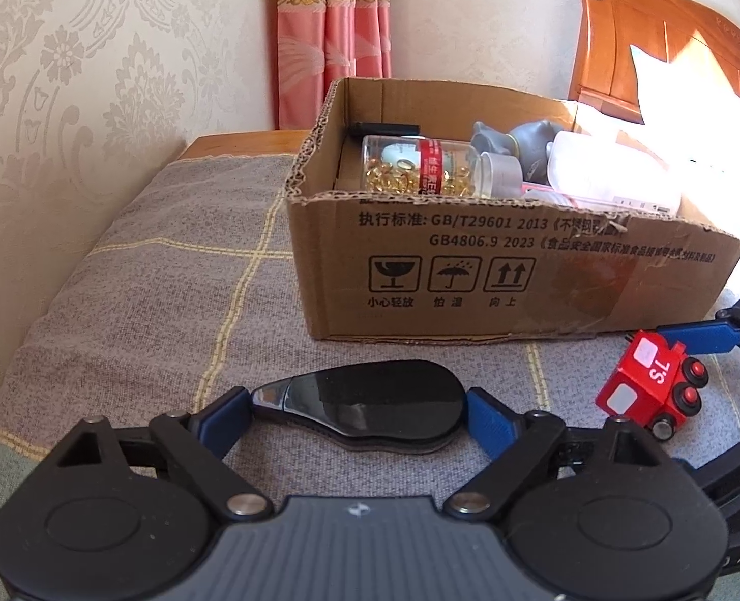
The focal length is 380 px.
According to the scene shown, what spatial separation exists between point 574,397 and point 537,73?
1407mm

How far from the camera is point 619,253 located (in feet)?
0.462

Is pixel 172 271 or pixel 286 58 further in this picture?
pixel 286 58

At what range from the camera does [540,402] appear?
0.522 ft

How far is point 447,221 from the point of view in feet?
0.431

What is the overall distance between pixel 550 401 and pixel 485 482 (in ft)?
0.369

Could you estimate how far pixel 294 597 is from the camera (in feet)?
0.127

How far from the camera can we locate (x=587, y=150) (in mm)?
198

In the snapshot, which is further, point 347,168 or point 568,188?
point 347,168

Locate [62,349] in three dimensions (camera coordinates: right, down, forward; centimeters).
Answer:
(-16.6, 2.6, 15.5)

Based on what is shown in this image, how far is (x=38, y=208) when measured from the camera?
0.175 m

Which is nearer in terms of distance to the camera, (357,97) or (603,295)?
(603,295)

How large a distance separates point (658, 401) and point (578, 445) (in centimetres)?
8.4

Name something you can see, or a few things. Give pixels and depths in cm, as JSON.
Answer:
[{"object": "cardboard box", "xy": [490, 277], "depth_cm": 15.1}, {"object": "black case", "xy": [367, 407], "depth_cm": 13.8}]

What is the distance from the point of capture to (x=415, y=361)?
0.498ft

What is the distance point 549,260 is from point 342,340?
100mm

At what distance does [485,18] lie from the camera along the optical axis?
0.998 metres

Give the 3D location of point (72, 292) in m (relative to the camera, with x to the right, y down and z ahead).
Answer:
(-0.191, -0.006, 0.189)
